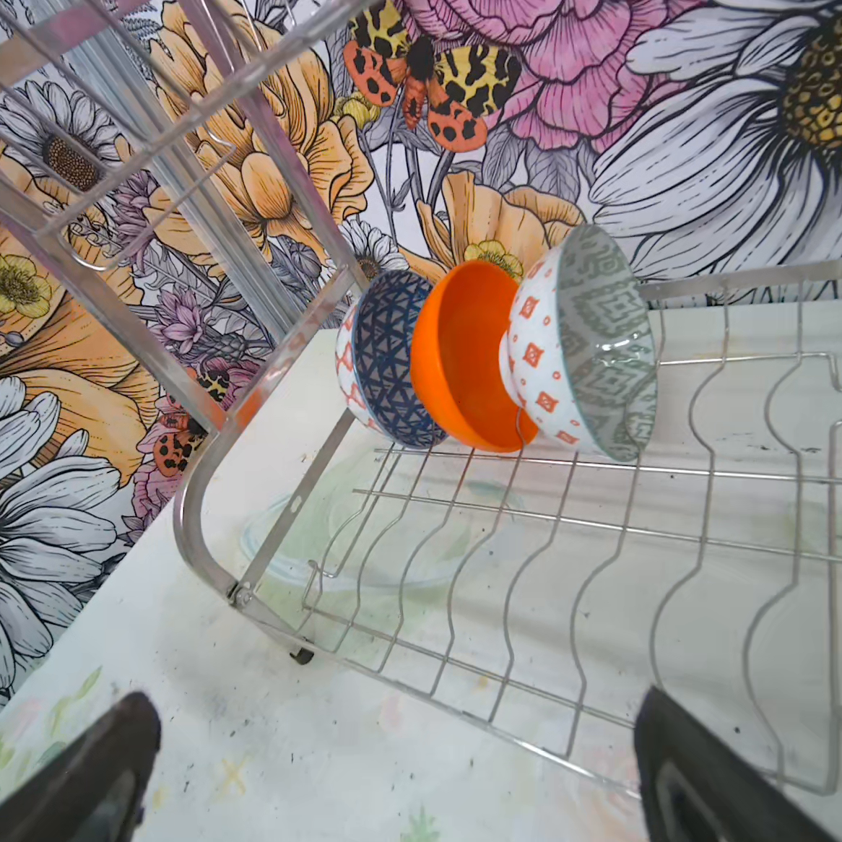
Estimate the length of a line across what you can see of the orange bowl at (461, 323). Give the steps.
True span ≈ 10.0 cm
Edge pixels: (455, 268), (480, 448)
Apparent span = √((480 - 455)² + (448 - 268)²) = 182 px
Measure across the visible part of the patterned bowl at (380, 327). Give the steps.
True span ≈ 10.6 cm
Edge pixels: (382, 273), (398, 442)
Apparent span = √((398 - 382)² + (442 - 273)²) = 170 px
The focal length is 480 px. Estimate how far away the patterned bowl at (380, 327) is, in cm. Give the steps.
Distance = focal length · true span / apparent span = 480 · 10.6 / 170 = 29.9 cm
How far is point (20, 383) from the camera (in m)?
0.52
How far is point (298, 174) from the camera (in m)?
0.33
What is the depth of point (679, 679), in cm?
23.8
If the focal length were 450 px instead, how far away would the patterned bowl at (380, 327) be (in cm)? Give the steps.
Distance = focal length · true span / apparent span = 450 · 10.6 / 170 = 28.1 cm
